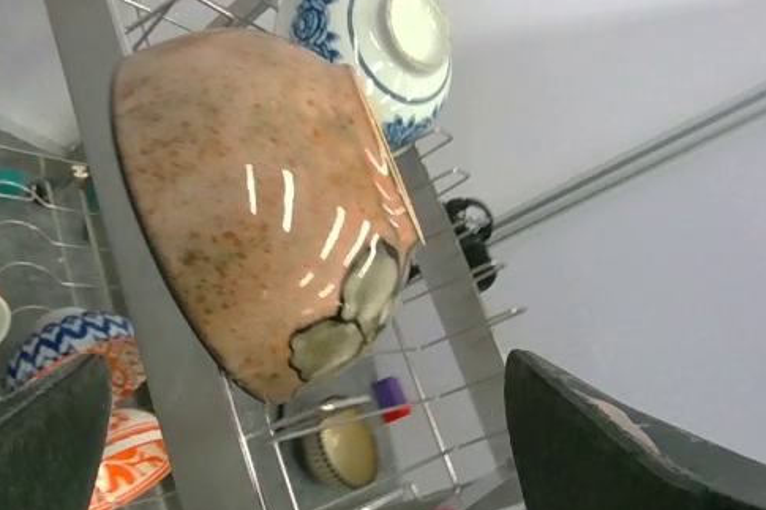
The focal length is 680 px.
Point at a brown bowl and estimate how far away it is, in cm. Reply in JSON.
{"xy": [258, 163], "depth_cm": 18.0}
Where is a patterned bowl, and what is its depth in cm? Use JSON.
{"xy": [368, 21], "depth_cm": 36.2}
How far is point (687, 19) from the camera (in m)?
0.721
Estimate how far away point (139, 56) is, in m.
0.204
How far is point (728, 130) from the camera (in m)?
0.862
